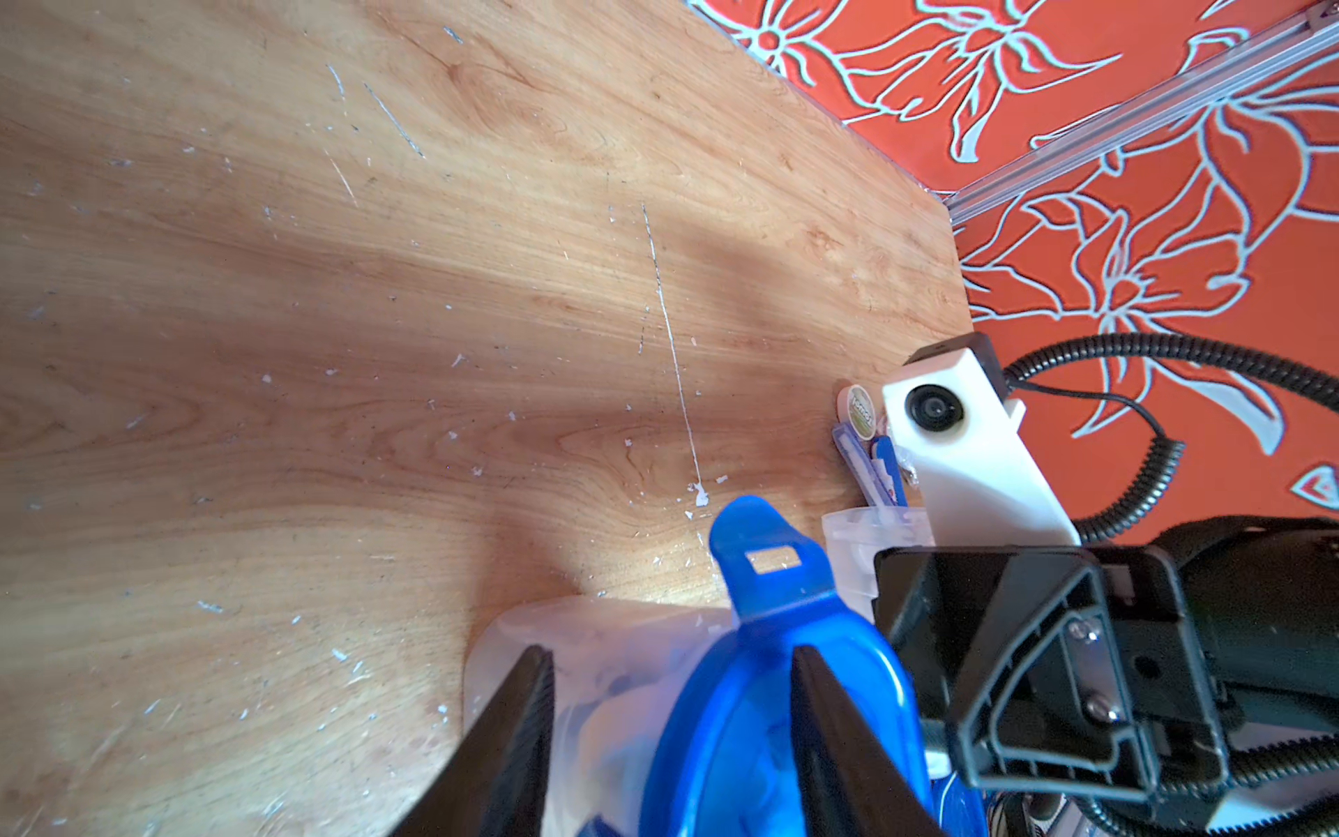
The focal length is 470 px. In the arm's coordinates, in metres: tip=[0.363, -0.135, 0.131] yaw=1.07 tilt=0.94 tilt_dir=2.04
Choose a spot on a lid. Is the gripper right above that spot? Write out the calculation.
Lid: at (732, 724)
Spot straight below the gripper: (676, 670)
Error right in the image: about 0.007 m
Error up in the image: about -0.009 m
Image right, in the arm's axes = (cos(yaw), sin(yaw)) = (cos(1.07), sin(1.07)) = (0.480, 0.877)
Image up, in the arm's axes = (-sin(yaw), cos(yaw)) = (-0.877, 0.480)
Move = error right * image right + error up * image up = 0.007 * (0.480, 0.877) + (-0.009) * (-0.877, 0.480) = (0.011, 0.002) m
New position = tip + move = (0.363, -0.135) + (0.011, 0.002) = (0.374, -0.133) m
Length of the move = sqrt(0.011^2 + 0.002^2) = 0.011 m
Lined up (within 0.02 m)? 0.011 < 0.02, so yes
